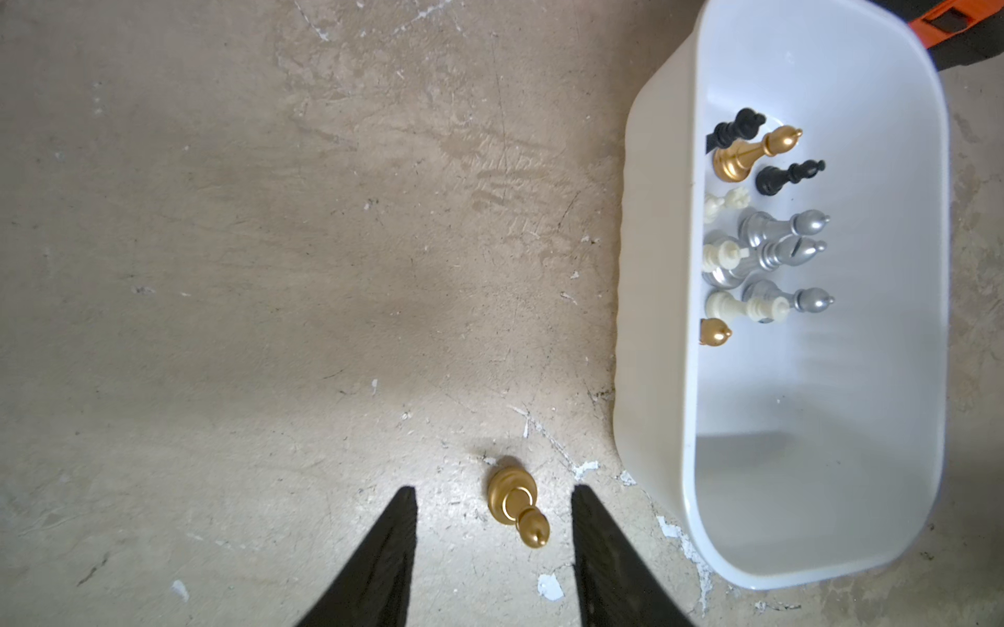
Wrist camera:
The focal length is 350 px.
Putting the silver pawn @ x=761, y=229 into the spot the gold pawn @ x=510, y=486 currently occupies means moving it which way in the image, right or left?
left
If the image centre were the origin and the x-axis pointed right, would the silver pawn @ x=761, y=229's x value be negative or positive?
positive
